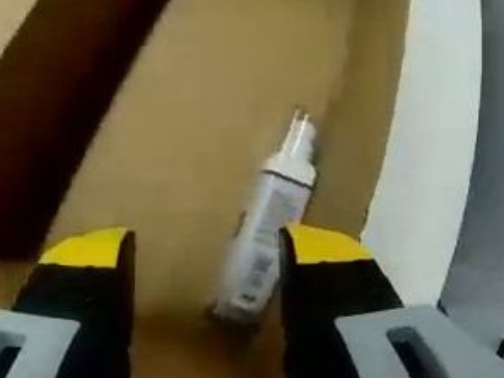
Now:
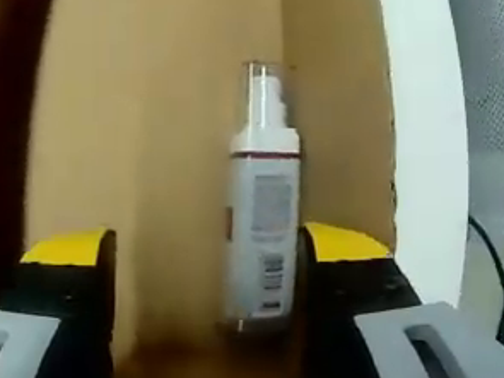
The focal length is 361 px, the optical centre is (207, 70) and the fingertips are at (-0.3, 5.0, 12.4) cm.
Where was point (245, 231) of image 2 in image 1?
[250, 232]
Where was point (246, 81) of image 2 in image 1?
[290, 120]
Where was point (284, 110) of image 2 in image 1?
[311, 152]
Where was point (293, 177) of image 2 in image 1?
[301, 202]
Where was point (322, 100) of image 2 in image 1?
[341, 148]
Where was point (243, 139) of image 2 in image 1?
[273, 161]
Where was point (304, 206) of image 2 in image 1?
[303, 222]
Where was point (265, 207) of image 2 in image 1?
[273, 217]
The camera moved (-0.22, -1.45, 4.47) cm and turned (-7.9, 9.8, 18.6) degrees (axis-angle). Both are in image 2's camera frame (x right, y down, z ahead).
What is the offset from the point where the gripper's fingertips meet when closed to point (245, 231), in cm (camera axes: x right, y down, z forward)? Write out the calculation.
Match in image 1: (250, 232)
Lens distortion: large, but it has little effect on this depth
Without the rotation = (250, 232) rotated by (7.9, -9.8, -18.6) degrees = (227, 163)
Disparity in y = 163 - 231 = -68 px
Pixels from centre = 163 - 70 = 93 px
Depth = (focal length · move down - pixels from centre · move ahead) / disparity = (361 · (-1.45) - 93 · 4.47) / (-68) = (-523.45 - 415.71) / (-68) = -939.16 / (-68) = 13.8 cm
Right of the camera ≈ 1.5 cm
Down from the camera ≈ 6.7 cm
From the fingertips = (right, down, depth) - fingertips = (1.5, 6.7, 13.8) - (-0.3, 5.0, 12.4) = (1.8, 1.7, 1.4) cm
Between the fingers? maybe
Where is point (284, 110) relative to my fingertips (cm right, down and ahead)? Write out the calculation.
Match in image 1: (311, 152)
Lens distortion: small
Without the rotation = (311, 152) rotated by (7.9, -9.8, -18.6) degrees = (258, 74)
Disparity in y = 74 - 110 = -36 px
Pixels from centre = 74 - 70 = 4 px
Depth = (focal length · move down - pixels from centre · move ahead) / disparity = (361 · (-1.45) - 4 · 4.47) / (-36) = (-523.45 - 17.88) / (-36) = -541.33 / (-36) = 15.0 cm
Right of the camera = (x - centre x) · depth / focal length = (284 - 207) · 15.0 / 361 = 3.2 cm
Down from the camera = (y - centre y) · depth / focal length = (110 - 70) · 15.0 / 361 = 1.7 cm
From the fingertips = (right, down, depth) - fingertips = (3.2, 1.7, 15.0) - (-0.3, 5.0, 12.4) = (3.5, -3.3, 2.6) cm
Between the fingers? no
